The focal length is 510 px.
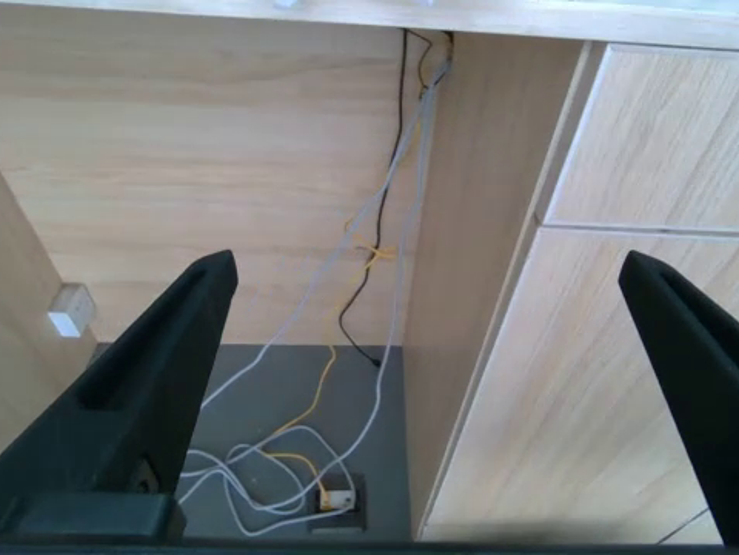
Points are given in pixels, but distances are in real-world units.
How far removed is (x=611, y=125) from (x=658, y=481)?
0.525 m

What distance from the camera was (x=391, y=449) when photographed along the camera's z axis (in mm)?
998

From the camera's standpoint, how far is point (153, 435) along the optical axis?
8.6cm

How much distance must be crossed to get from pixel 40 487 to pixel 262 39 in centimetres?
71.6

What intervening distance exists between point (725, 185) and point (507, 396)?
0.851ft

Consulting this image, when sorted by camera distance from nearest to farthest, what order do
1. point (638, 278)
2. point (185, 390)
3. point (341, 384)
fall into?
point (185, 390)
point (638, 278)
point (341, 384)

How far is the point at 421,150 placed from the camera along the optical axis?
0.787 meters

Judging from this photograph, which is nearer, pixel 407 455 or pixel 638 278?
pixel 638 278

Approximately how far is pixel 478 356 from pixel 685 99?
26.8cm

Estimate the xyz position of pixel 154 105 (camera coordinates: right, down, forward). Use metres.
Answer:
(-0.312, -0.248, 0.757)

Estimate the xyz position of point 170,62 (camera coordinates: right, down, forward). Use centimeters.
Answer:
(-27.3, -29.3, 71.3)

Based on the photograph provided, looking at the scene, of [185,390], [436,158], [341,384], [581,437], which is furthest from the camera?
[341,384]

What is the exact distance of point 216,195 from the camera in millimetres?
867

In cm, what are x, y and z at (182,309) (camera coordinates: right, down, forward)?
(-3.8, 0.7, 10.5)

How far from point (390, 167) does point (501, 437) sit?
457 mm

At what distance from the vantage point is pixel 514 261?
0.387 meters

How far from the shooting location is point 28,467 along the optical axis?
0.233ft

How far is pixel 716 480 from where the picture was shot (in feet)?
0.295

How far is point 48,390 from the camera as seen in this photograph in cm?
97.8

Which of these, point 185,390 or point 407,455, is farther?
point 407,455

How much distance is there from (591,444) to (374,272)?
0.530 meters

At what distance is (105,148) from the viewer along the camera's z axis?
81.0 cm

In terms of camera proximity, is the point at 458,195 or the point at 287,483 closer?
the point at 458,195
